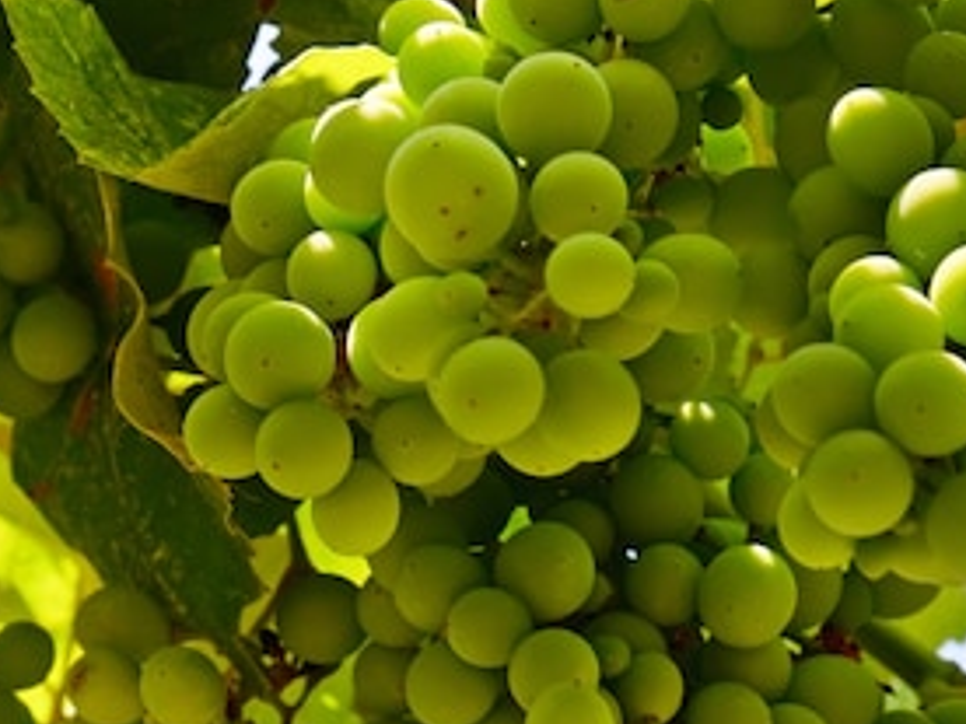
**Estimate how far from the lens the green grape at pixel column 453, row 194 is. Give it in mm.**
423 millimetres

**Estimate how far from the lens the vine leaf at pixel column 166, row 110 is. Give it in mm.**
482 millimetres

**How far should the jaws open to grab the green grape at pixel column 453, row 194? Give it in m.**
0.015 metres

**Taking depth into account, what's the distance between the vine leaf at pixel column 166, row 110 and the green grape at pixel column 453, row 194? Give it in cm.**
6.8 centimetres

